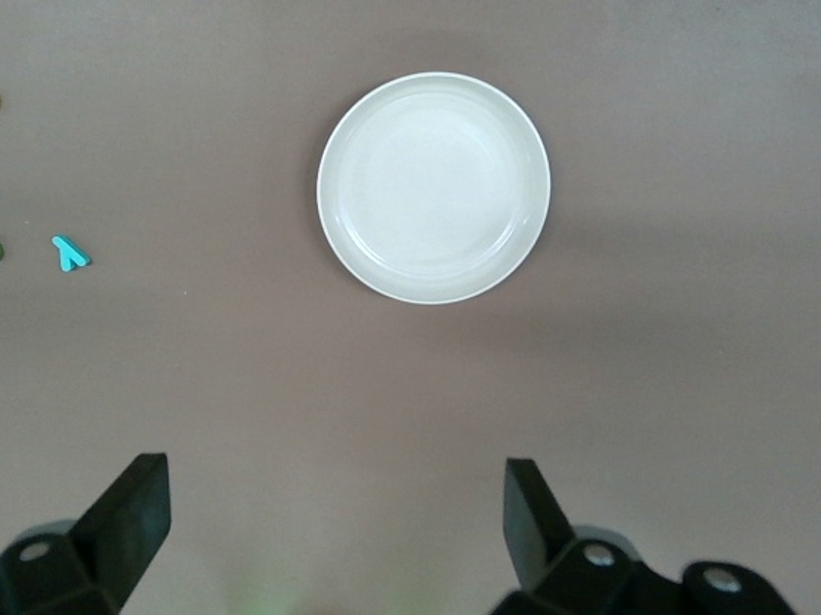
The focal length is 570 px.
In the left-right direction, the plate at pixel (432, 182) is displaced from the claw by 60mm right.
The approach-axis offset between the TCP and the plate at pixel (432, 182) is 349mm.
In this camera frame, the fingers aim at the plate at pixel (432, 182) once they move up.
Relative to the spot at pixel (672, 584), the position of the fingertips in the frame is higher.
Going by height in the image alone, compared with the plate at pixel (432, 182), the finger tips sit lower.
